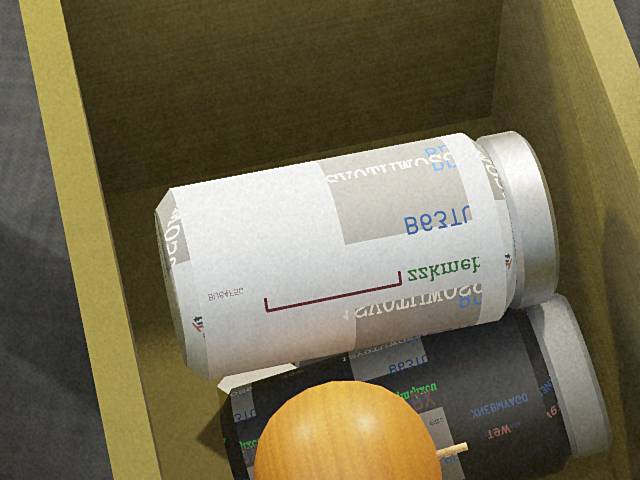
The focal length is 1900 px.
Is it the jar located at (355, 251) or the spot at pixel (156, 83) that's closer to the camera?
The jar located at (355, 251).
Which lies at a shorter distance from the camera: the spot at pixel (511, 375) or the spot at pixel (367, 21)?
The spot at pixel (511, 375).
Which of the spot at pixel (512, 265) and the spot at pixel (325, 49) is at the front, depth-wise?
The spot at pixel (512, 265).
Report the depth value at the spot at pixel (374, 195). Roughly is fine.
622 mm.
Please give distance of the spot at pixel (512, 265) from the jar located at (355, 251). Roughly is fine.
54 mm.
Compute the depth of the spot at pixel (508, 107) in camera coordinates. Roughly is fine.
795 mm.
